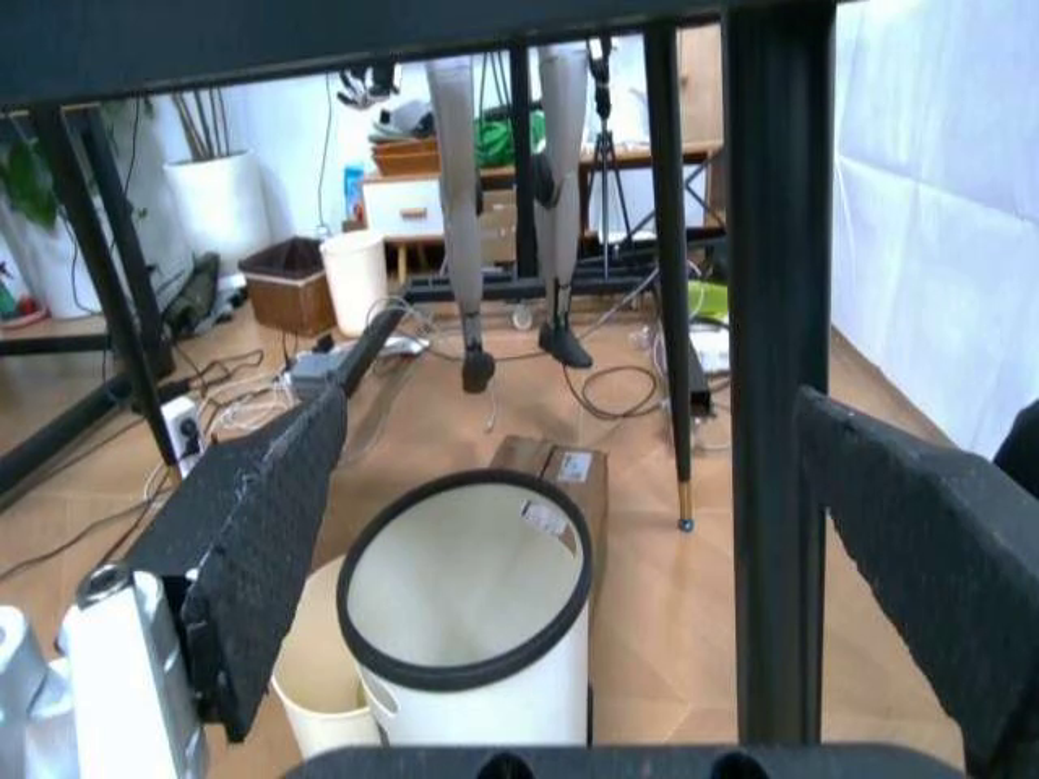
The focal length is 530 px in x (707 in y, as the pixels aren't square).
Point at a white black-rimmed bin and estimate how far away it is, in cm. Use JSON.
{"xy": [466, 580], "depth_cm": 59.8}
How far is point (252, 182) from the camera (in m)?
2.480
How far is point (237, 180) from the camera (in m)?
2.396
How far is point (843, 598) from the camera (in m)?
0.925
